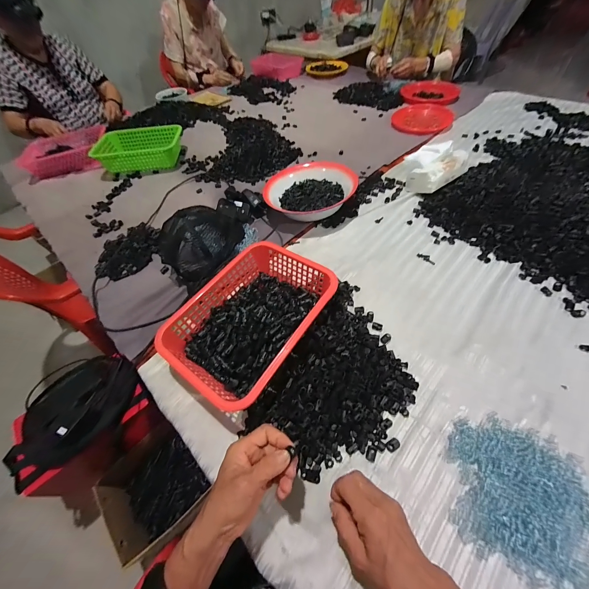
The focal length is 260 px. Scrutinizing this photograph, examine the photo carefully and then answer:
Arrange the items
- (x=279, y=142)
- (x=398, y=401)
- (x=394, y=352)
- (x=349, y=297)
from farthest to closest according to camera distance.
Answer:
(x=279, y=142)
(x=349, y=297)
(x=394, y=352)
(x=398, y=401)

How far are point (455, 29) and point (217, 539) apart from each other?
184.6cm

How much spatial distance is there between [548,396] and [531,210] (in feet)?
1.363

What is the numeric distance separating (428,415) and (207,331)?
40.6cm

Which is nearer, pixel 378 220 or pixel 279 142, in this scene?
pixel 378 220

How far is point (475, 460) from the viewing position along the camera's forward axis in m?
0.372

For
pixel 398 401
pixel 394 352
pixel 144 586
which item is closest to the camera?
pixel 144 586

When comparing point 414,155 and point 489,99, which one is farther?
point 489,99

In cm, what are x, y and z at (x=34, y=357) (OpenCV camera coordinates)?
(-106.1, 25.6, 107.0)

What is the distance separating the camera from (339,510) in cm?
30.7

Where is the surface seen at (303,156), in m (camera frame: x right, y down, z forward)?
(0.032, -0.490, 0.932)

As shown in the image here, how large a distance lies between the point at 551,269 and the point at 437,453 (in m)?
0.463

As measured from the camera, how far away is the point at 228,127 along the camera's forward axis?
1.093m

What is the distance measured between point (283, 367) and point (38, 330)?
3.939ft

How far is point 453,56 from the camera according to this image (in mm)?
1216

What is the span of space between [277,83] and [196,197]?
1.076 meters

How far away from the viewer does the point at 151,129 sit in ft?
3.182

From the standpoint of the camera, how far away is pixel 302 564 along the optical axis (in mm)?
323

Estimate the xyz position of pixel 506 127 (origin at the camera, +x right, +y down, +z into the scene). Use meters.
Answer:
(0.768, -0.605, 0.949)

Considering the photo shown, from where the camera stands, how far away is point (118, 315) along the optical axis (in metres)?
0.564

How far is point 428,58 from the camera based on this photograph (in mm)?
1194

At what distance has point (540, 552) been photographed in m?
0.317

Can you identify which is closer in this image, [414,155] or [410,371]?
[410,371]
